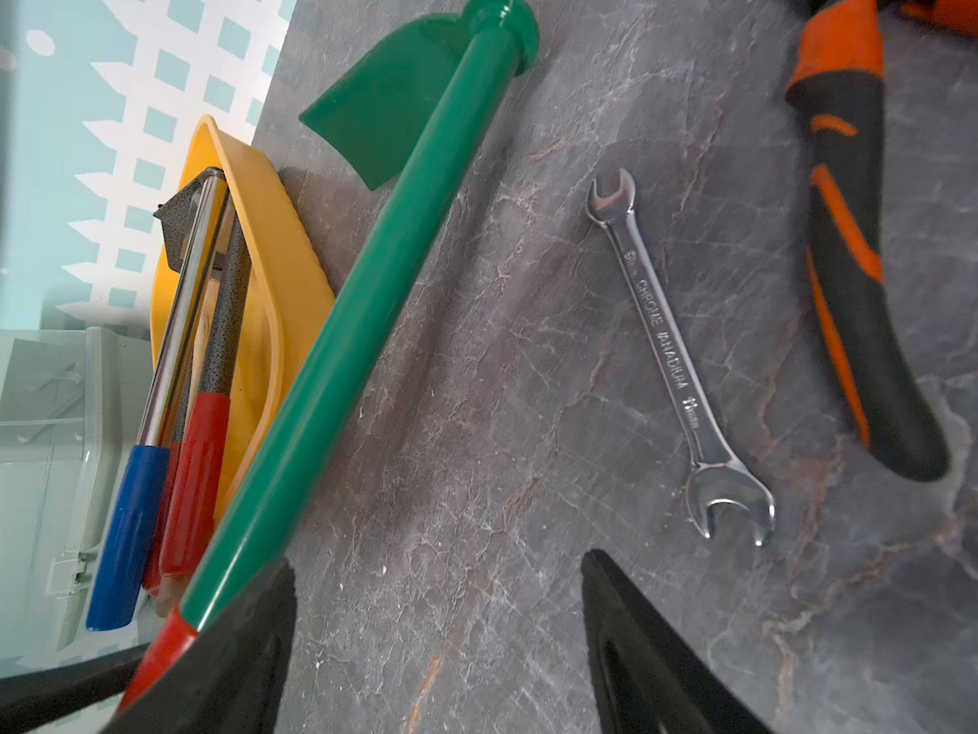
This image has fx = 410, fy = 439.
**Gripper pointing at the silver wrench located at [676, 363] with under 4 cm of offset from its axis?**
no

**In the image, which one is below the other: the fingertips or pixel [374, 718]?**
In the image, pixel [374, 718] is below the fingertips.

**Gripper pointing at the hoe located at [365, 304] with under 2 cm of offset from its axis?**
no

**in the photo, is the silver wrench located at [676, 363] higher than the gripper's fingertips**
Yes.

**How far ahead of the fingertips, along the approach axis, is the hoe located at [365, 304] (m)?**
0.07 m along the approach axis.

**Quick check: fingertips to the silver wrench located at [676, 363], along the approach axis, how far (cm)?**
The silver wrench located at [676, 363]: 7 cm.

